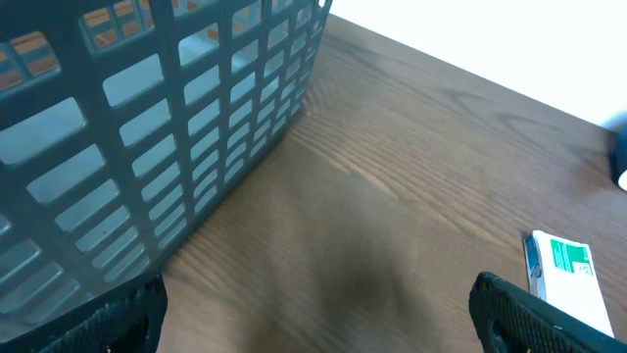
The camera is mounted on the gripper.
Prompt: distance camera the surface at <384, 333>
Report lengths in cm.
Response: 26 cm.

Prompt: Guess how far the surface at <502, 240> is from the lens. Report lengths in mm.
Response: 334 mm.

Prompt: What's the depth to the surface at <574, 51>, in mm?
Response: 468 mm.

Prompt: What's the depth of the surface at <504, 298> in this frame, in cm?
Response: 8 cm.

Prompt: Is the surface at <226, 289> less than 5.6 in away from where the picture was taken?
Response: No.

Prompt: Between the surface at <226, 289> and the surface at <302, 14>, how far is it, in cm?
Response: 22 cm.

